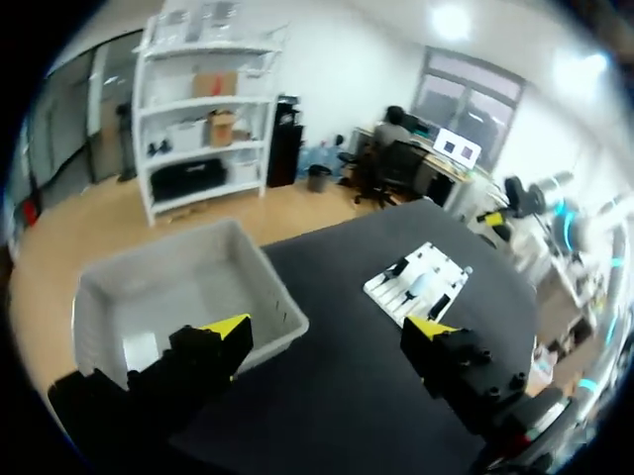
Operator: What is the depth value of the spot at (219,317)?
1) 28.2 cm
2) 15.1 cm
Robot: 1
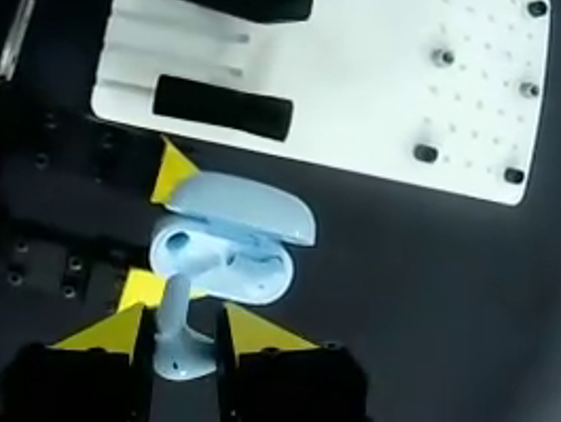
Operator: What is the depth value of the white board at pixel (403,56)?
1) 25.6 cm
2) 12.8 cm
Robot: 1
